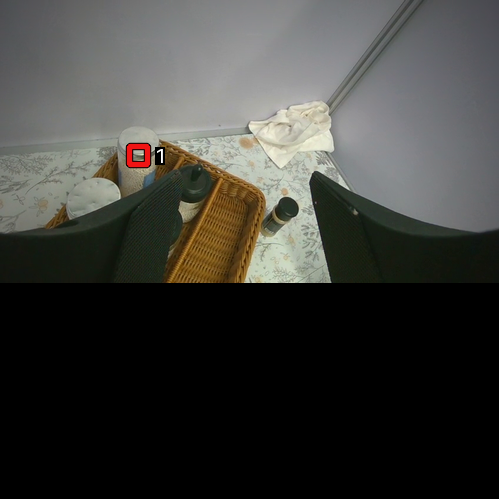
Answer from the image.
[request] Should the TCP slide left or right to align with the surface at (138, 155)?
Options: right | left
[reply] left
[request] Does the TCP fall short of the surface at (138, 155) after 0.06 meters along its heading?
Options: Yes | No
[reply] Yes
